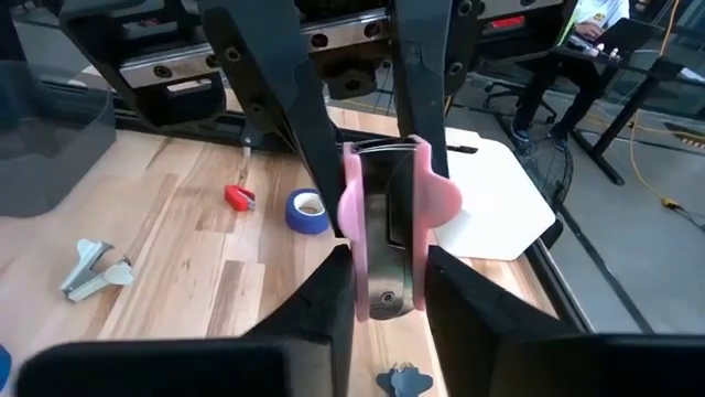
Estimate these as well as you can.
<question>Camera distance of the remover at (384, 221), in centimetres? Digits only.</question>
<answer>9.6</answer>
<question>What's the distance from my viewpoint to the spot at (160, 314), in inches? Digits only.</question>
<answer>13.2</answer>
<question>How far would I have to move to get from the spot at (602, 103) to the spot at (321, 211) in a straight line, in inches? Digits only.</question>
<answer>168.0</answer>
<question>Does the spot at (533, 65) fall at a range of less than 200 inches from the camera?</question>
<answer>yep</answer>
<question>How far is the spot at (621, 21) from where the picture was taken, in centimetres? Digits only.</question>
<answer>211.1</answer>
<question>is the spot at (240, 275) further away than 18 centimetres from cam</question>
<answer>yep</answer>
